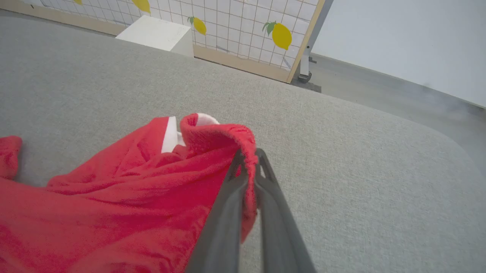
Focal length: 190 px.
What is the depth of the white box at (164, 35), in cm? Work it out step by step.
True size ≈ 24.8 cm
Endpoints: (129, 26), (192, 42)
Apparent size = √((192 - 129)² + (42 - 26)²) = 65 px
Distance from the camera = focal length × true size / apparent size = 190 × 24.8 / 65 = 72.5 cm
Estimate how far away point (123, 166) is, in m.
0.172
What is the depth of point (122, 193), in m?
0.147
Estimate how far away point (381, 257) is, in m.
0.185
